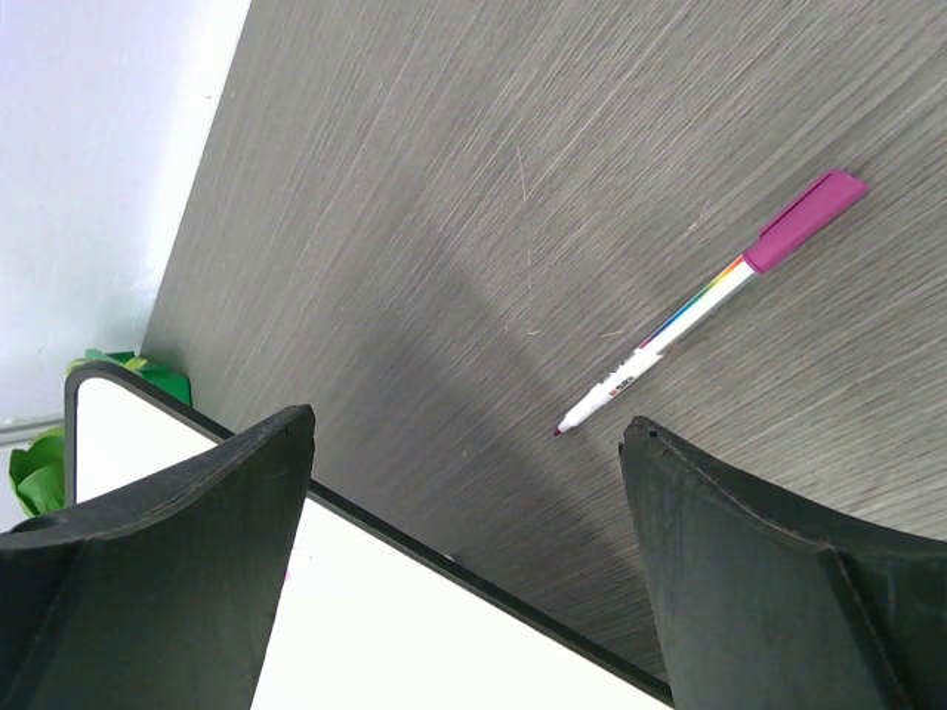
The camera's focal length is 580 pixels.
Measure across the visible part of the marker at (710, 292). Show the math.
Actual span ≈ 13.1 cm
Edges: (592, 389), (853, 177)
Span in the image = √((853 - 592)² + (389 - 177)²) = 336 px
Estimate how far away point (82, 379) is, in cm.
22.8
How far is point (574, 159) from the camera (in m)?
0.27
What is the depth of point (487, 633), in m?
0.23
